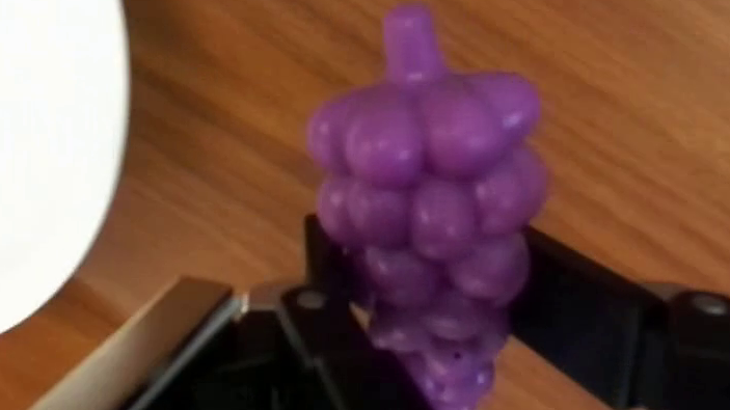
<question>Do you know how wide the grape near (442, 199) is, in m?</question>
<answer>0.012 meters</answer>
<question>What's the depth to the grape near (442, 199)?
(A) 0.148 meters
(B) 0.047 meters
(C) 0.083 meters</question>
<answer>A</answer>
